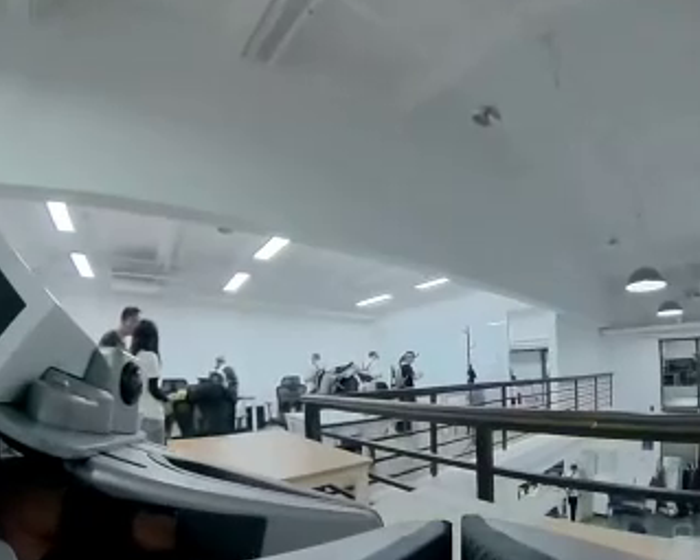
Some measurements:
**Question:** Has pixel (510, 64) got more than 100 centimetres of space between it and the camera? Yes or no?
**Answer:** yes

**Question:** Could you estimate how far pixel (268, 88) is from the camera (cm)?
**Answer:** 225

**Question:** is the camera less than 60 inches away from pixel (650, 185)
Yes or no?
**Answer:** no

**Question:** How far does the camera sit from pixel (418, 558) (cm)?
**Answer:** 7

